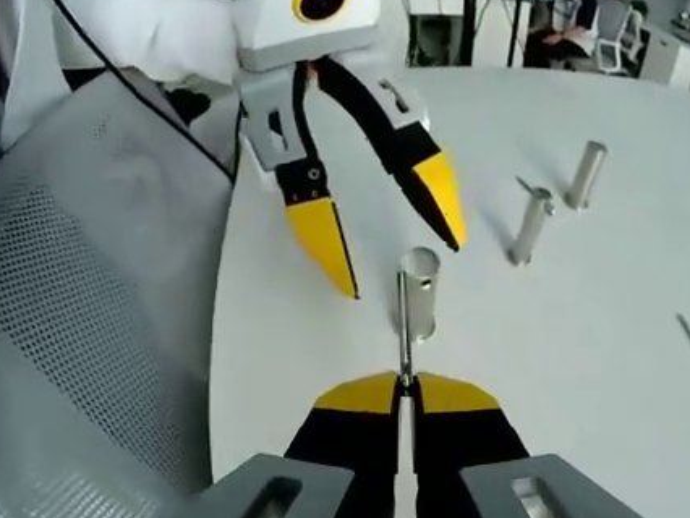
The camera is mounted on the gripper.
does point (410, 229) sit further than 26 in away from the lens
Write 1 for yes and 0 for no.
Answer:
0
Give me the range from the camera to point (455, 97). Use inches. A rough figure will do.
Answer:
roughly 17 in
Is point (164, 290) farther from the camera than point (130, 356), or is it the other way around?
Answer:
point (164, 290)
